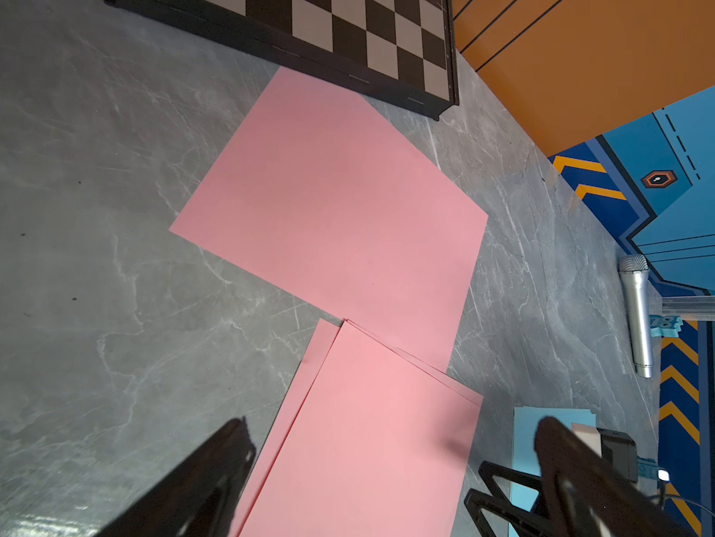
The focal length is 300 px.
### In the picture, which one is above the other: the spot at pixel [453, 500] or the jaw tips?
the jaw tips

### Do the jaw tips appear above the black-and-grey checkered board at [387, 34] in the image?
no

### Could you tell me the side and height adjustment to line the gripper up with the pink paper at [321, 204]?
left by 7.0 centimeters, then up by 0.6 centimeters

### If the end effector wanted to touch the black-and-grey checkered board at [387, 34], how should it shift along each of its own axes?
left by 0.7 centimeters, then up by 14.5 centimeters, then forward by 30.8 centimeters

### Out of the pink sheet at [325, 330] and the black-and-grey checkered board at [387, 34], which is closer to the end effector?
the pink sheet

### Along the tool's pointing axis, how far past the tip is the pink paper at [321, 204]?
21.9 centimeters

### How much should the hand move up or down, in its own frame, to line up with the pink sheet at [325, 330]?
down by 8.8 centimeters

